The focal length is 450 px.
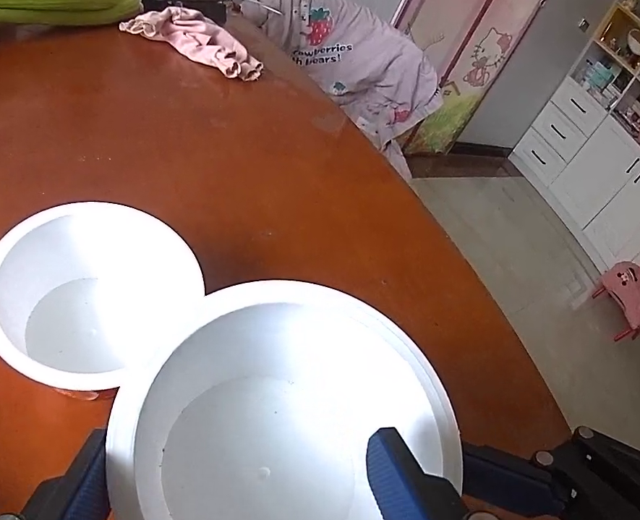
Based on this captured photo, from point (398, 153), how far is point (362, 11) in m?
0.433

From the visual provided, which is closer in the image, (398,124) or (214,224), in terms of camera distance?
(214,224)

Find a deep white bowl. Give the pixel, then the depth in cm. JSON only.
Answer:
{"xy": [87, 291], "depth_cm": 22.9}

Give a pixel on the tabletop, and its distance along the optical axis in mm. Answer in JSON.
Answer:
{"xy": [37, 161], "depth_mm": 292}

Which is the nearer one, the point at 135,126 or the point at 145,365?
the point at 145,365

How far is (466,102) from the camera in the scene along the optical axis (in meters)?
2.138

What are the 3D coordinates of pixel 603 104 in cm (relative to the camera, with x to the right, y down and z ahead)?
(187.6, -105.7, 234.0)

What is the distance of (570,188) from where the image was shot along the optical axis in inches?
104.78

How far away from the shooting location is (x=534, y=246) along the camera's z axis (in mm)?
2329

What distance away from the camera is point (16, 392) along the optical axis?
18.2 cm

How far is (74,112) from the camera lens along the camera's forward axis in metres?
0.348

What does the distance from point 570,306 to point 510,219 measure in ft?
1.953

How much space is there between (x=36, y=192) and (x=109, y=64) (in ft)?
0.771

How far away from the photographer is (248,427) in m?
0.142

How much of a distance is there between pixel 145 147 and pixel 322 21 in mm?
980

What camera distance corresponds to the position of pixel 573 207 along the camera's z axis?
2.671m

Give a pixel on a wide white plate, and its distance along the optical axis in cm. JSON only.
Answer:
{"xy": [261, 465], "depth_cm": 13.7}

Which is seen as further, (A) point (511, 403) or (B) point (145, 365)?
(A) point (511, 403)

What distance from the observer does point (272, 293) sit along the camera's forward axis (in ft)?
0.450

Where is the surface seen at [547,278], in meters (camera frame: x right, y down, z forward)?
(1.228, 0.060, 2.167)
